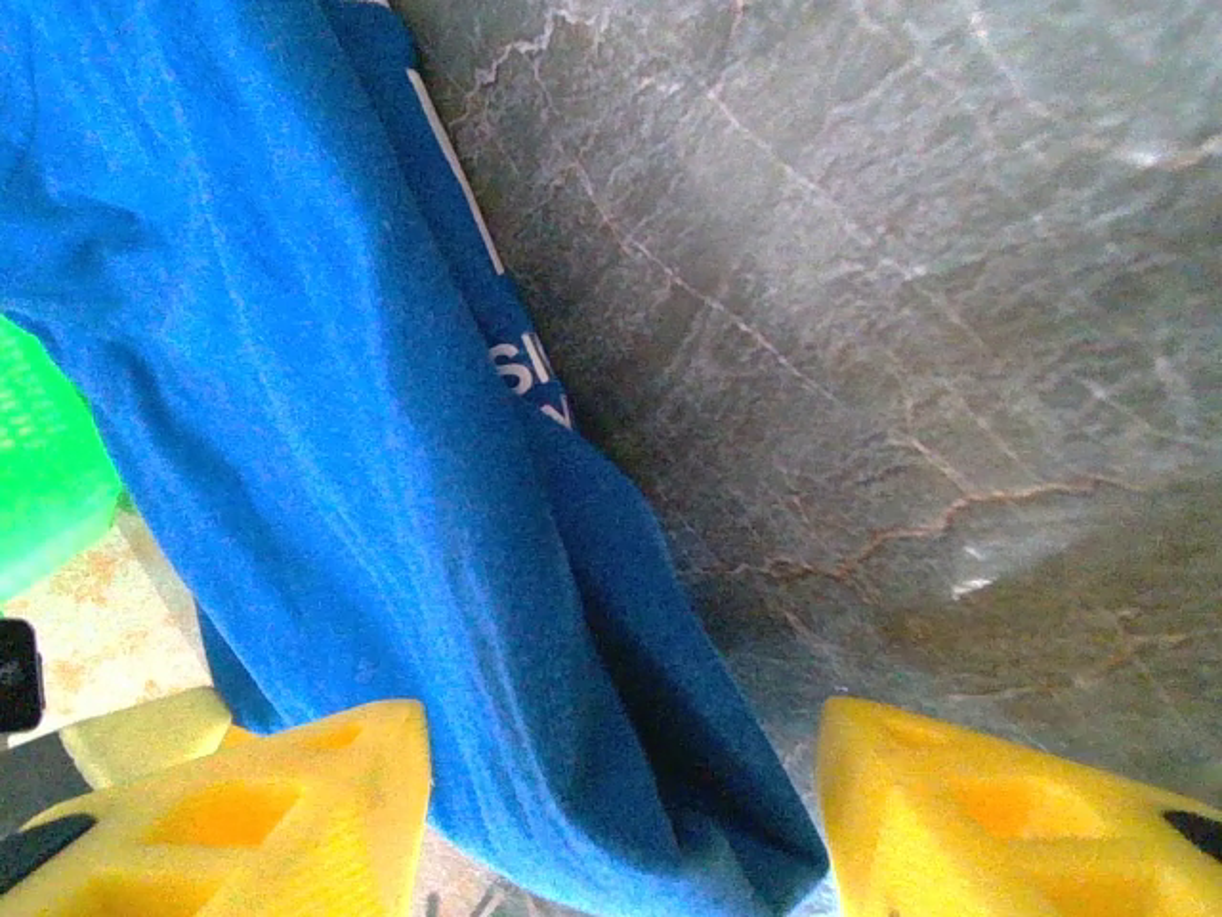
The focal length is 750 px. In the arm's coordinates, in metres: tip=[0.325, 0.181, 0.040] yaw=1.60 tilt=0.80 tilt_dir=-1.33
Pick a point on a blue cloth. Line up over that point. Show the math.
Blue cloth: at (243, 249)
Spot straight below the gripper: (665, 694)
Error right in the image ≈ -0.075 m
Error up in the image ≈ 0.045 m
Image right, in the arm's axes = (cos(yaw), sin(yaw)) = (cos(1.60), sin(1.60)) = (-0.029, 1.000)
Image up, in the arm's axes = (-sin(yaw), cos(yaw)) = (-1.000, -0.029)
Move = error right · image right + error up · image up = -0.075 · (-0.029, 1.000) + 0.045 · (-1.000, -0.029) = (-0.043, -0.076) m
Goal = tip + move = (0.325, 0.181) + (-0.043, -0.076) = (0.282, 0.105) m
Length of the move = √((-0.043)² + (-0.076)²) = 0.087 m
Lined up to begin with (within 0.02 m)? 0.087 ≥ 0.02, so no
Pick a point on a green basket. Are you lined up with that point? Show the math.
Green basket: at (62, 488)
Spot straight below the gripper: (665, 694)
Error right in the image ≈ -0.396 m
Error up in the image ≈ -0.158 m (measured in the arm's xy plane; from this camera angle, the point appears above the landing spot)
Image right, in the arm's axes = (cos(yaw), sin(yaw)) = (cos(1.60), sin(1.60)) = (-0.029, 1.000)
Image up, in the arm's axes = (-sin(yaw), cos(yaw)) = (-1.000, -0.029)
Move = error right · image right + error up · image up = -0.396 · (-0.029, 1.000) + (-0.158) · (-1.000, -0.029) = (0.169, -0.391) m
Goal = tip + move = (0.325, 0.181) + (0.169, -0.391) = (0.494, -0.210) m
Length of the move = √(0.169² + (-0.391)²) = 0.426 m
Lined up (within 0.02 m)? 0.426 ≥ 0.02, so no
